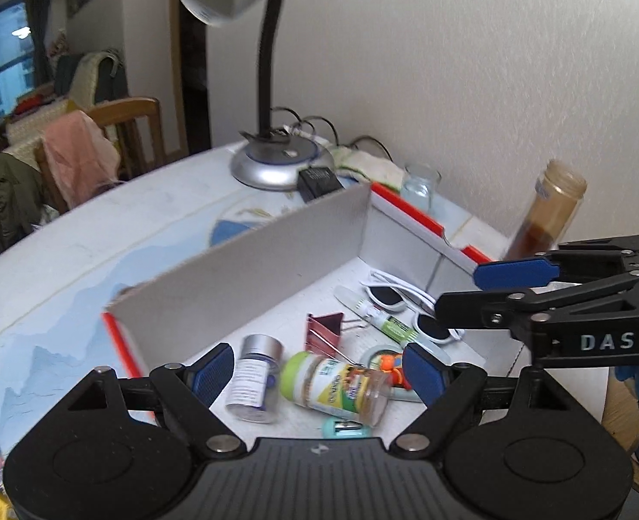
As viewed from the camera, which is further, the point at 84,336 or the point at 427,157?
the point at 427,157

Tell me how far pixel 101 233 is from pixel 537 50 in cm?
73.3

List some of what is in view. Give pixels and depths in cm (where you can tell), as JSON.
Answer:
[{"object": "white cardboard box", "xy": [257, 264], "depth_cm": 28.5}, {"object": "marker", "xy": [374, 315], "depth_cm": 32.5}, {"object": "silver-capped bottle", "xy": [257, 379], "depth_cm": 23.9}, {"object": "orange toy", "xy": [390, 367]}, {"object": "green-lidded jar", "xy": [334, 389], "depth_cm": 22.5}, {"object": "pink binder clip", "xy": [324, 333], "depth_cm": 27.2}]

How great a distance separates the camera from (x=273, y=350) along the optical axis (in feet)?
0.87

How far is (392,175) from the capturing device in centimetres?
54.9

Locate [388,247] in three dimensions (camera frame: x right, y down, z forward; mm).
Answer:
(77, -14, 358)

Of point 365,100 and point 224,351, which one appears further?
point 365,100

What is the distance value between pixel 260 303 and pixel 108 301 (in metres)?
0.19

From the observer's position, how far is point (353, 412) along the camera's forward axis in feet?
0.71

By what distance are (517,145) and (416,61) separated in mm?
238

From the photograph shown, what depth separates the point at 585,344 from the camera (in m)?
0.09

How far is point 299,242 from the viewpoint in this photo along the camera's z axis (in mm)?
311

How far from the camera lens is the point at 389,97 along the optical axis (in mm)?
583

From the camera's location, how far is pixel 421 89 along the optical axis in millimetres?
529

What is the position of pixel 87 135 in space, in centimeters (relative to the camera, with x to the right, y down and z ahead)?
(-73.4, -40.2, 77.4)

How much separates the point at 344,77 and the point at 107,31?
6.497ft

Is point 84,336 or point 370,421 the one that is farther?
point 84,336

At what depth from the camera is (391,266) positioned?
0.37 meters
